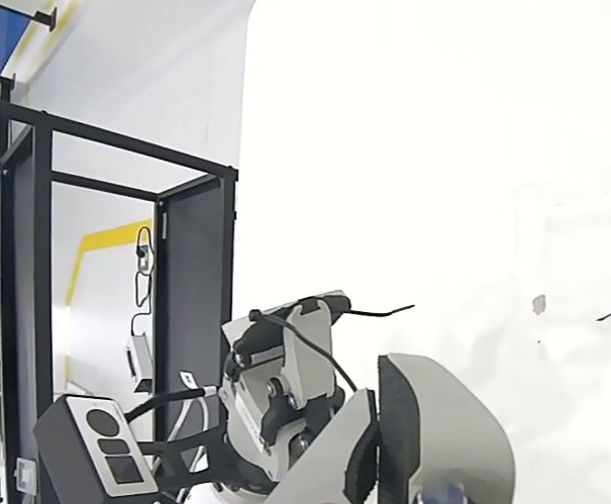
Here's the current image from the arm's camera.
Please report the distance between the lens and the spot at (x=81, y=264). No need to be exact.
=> Roughly 144 inches.
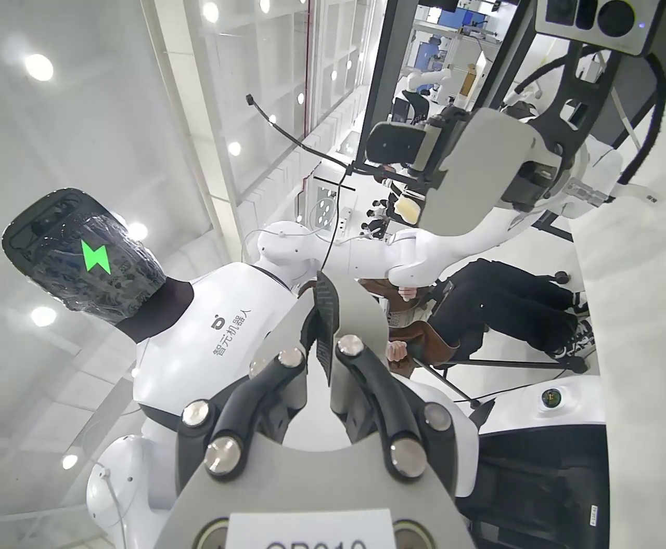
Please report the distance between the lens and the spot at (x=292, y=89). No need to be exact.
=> Roughly 153 inches.
